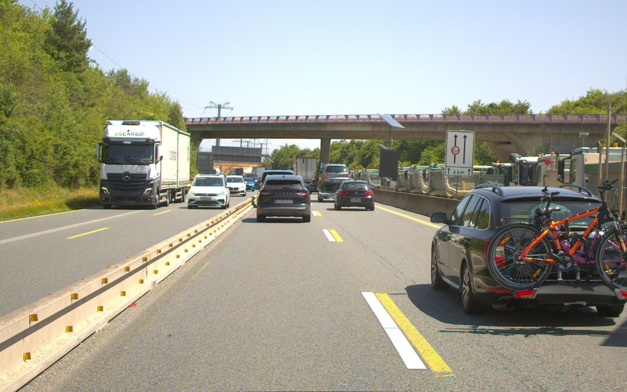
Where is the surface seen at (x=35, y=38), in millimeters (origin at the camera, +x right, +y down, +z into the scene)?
(-17440, -9645, 70802)

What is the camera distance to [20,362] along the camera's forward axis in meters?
7.89

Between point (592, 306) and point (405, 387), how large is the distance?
3040mm

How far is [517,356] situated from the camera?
32.3 feet

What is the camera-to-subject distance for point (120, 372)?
28.5 ft

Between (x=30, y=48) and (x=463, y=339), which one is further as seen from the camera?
(x=30, y=48)

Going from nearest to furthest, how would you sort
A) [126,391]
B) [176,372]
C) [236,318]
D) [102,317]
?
[126,391], [176,372], [102,317], [236,318]

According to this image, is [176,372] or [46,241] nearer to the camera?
[176,372]

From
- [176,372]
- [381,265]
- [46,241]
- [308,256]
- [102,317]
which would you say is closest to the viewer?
[176,372]

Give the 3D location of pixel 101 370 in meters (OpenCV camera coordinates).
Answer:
(-1.64, 1.38, 8.71)

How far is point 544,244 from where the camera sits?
1080cm

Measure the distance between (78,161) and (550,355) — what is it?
2168 inches

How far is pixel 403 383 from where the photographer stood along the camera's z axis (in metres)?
8.41

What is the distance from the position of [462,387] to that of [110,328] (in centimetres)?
410

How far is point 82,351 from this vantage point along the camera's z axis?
31.5ft

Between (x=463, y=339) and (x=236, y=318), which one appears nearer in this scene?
(x=463, y=339)

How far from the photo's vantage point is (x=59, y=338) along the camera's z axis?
910 cm

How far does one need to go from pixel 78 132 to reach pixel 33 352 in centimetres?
5697

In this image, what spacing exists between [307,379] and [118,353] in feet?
6.60

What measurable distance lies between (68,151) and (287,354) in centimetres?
5500

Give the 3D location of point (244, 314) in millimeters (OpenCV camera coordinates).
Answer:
(-740, 1347, 12401)

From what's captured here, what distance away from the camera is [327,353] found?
31.8 ft

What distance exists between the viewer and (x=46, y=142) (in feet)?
185
